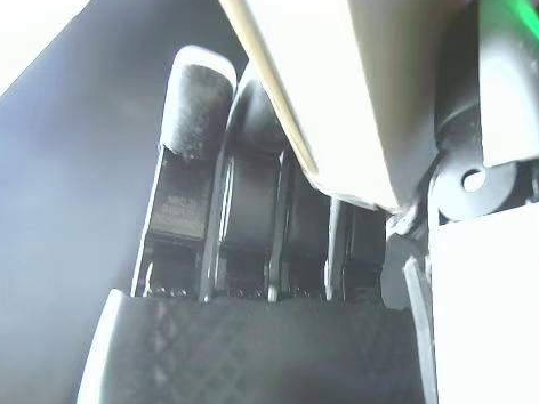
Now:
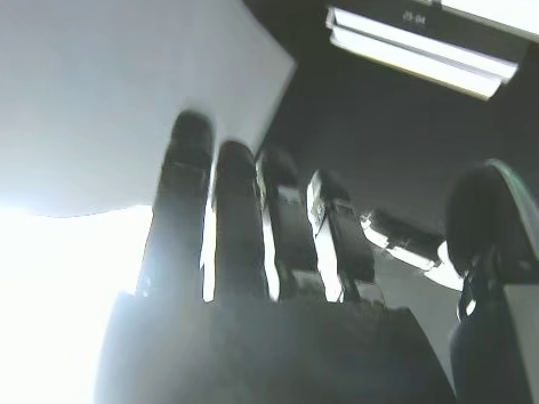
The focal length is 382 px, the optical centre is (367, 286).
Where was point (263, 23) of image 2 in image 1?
out of view
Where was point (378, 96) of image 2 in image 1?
out of view
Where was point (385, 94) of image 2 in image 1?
out of view
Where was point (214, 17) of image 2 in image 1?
out of view
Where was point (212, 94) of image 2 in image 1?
out of view
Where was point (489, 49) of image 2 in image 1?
out of view
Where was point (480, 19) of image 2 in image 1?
out of view
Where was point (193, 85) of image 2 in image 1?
out of view
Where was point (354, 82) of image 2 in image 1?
out of view
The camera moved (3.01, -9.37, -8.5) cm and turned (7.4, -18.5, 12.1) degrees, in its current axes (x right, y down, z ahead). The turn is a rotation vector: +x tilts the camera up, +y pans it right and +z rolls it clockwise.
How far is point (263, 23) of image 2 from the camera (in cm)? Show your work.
Same point in image 1: out of view, so can't triangulate
Depth ≈ 50.9 cm
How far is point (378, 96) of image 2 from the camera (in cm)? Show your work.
Same point in image 1: out of view, so can't triangulate
Depth ≈ 79.8 cm
